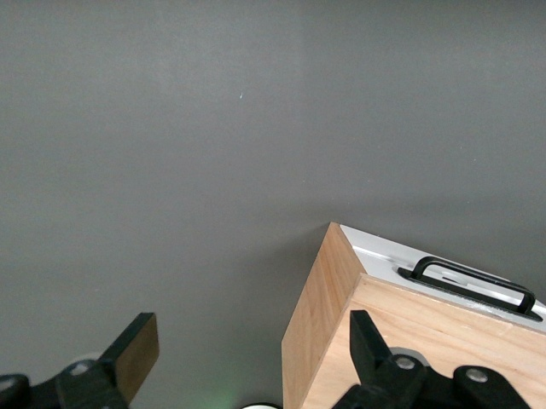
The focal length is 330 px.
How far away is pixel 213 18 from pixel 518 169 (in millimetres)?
544

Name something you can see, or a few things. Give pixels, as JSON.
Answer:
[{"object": "cabinet", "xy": [378, 322]}]

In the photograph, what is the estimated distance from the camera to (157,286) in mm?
603

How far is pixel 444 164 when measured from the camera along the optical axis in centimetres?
54.4

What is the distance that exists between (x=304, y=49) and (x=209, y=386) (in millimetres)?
647

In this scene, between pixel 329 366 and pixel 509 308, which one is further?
pixel 509 308

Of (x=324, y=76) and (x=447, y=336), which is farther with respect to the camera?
(x=324, y=76)

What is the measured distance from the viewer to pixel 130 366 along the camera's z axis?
12.3cm

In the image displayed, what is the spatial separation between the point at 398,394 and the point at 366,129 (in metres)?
0.487

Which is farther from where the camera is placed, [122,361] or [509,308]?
[509,308]

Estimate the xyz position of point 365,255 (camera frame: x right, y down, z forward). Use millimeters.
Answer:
(121, 63, 444)

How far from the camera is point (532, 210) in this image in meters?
0.564

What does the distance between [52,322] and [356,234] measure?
0.588 m

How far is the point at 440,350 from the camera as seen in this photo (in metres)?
0.389

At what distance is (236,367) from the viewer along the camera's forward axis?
650 millimetres

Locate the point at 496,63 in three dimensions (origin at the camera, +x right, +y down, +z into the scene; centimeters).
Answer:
(33.9, -22.3, 50.3)

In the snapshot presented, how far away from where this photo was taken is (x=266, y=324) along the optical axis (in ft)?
2.046

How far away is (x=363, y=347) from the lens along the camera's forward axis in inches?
4.95
